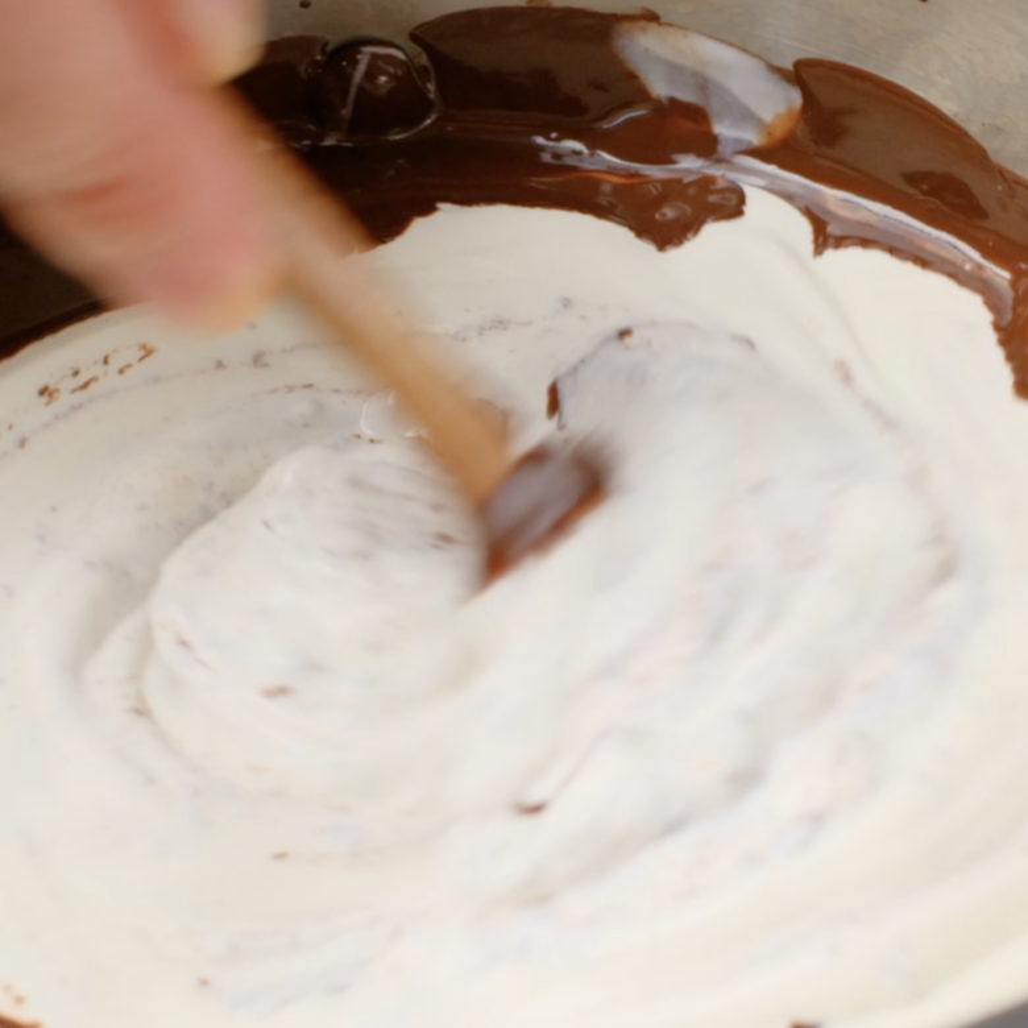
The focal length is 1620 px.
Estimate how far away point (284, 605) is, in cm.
54.6
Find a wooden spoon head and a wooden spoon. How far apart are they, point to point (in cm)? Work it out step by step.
Wooden spoon head: pixel (538, 504), depth ≈ 52.6 cm
Wooden spoon: pixel (407, 368), depth ≈ 49.4 cm
Offset in the image plane ≈ 5.8 cm
Depth offset = 52.6 − 49.4 = 3.2 cm
Total distance = √(offset in the image plane² + depth offset²) = √(5.8² + 3.2²) = 6.6 cm
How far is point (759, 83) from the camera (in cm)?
62.1
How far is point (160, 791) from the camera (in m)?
0.516
